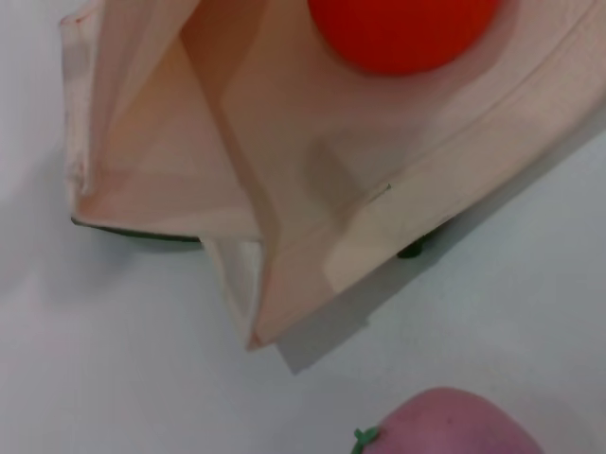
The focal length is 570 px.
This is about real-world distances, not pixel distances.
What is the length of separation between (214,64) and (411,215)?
5.57 inches

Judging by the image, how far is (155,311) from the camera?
0.934ft

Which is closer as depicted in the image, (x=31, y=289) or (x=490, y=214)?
(x=490, y=214)

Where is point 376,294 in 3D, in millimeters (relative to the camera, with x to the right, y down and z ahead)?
(28, 28, 242)

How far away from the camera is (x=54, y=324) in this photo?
0.308 meters

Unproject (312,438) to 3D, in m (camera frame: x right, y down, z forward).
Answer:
(0.001, 0.084, 0.231)

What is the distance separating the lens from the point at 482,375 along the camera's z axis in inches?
8.44

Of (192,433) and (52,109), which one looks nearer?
(192,433)

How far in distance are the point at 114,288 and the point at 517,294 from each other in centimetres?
19.8

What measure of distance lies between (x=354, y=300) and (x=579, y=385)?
9.0 centimetres

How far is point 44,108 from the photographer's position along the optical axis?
37.5 centimetres

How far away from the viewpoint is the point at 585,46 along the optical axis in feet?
0.776

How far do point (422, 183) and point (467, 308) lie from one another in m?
0.055

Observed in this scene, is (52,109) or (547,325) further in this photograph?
(52,109)

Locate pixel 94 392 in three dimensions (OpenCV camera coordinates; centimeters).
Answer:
(-10.5, 8.0, 28.2)

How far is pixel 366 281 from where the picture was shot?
0.245 m

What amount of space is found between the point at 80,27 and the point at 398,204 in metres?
0.212

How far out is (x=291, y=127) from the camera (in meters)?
0.278

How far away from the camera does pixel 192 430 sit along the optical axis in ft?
0.833

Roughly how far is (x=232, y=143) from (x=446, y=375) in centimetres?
15.0

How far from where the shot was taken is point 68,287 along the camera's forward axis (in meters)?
0.313
